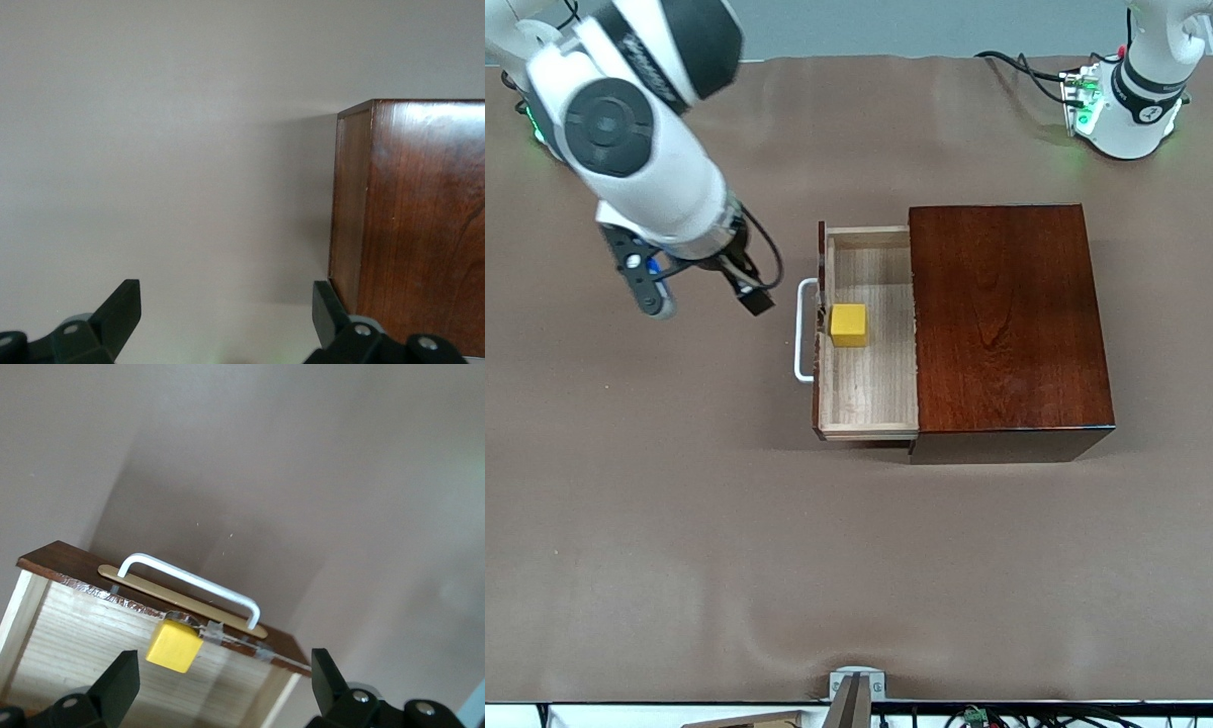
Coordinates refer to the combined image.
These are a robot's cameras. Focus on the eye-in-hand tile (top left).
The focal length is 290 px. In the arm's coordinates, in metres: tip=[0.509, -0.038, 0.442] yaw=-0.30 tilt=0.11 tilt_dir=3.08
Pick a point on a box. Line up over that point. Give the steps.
Box: pixel (412, 220)
Going straight down, the gripper lands at: (263, 190)
Offset right in the image ~ 0.204 m
Offset up in the image ~ -0.013 m
Image right, in the arm's axes = (cos(yaw), sin(yaw)) = (cos(-0.30), sin(-0.30)) = (0.955, -0.296)
Image up, in the arm's axes = (-sin(yaw), cos(yaw)) = (0.296, 0.955)
Move = offset right * image right + offset up * image up = 0.204 * (0.955, -0.296) + (-0.013) * (0.296, 0.955) = (0.191, -0.073) m
Goal = tip + move = (0.509, -0.038) + (0.191, -0.073) = (0.700, -0.111) m
Length of the move = sqrt(0.191**2 + (-0.073)**2) = 0.204 m
Lined up to begin with (within 0.02 m)? 0.204 >= 0.02, so no
